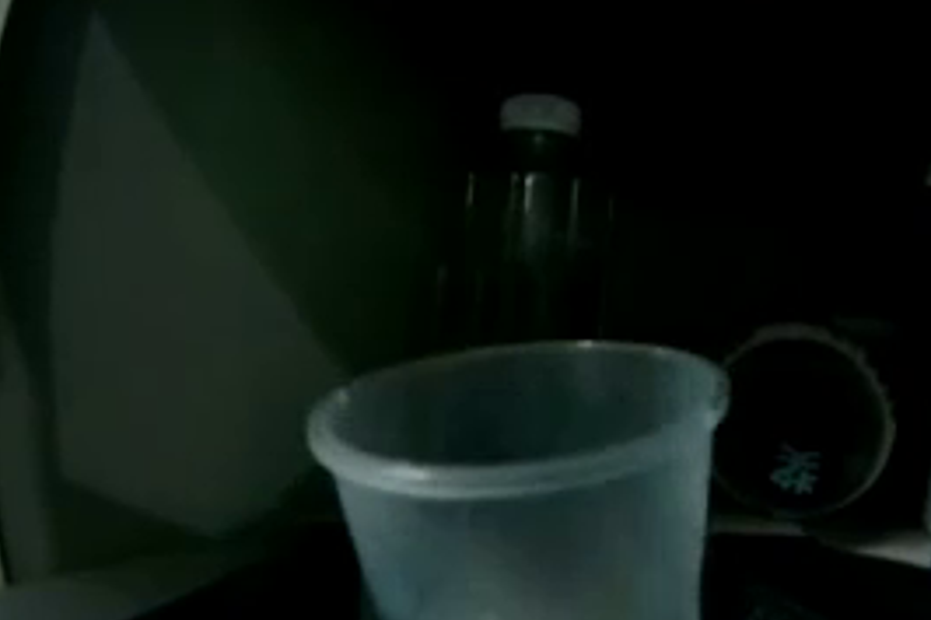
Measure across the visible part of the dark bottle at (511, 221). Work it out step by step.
Real size: about 6.6 cm
Endpoints: (459, 217), (602, 228)
Size in pixels = sqrt((602 - 459)^2 + (228 - 217)^2) = 143 px
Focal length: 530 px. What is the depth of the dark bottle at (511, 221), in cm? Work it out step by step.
Depth = focal length * real size / size in pixels = 530 * 6.6 / 143 = 24.5 cm
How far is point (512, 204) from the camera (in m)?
0.23
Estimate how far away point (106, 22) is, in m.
0.11
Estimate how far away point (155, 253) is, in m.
0.13
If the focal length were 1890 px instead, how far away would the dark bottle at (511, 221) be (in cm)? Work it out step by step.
Depth = focal length * real size / size in pixels = 1890 * 6.6 / 143 = 87.2 cm
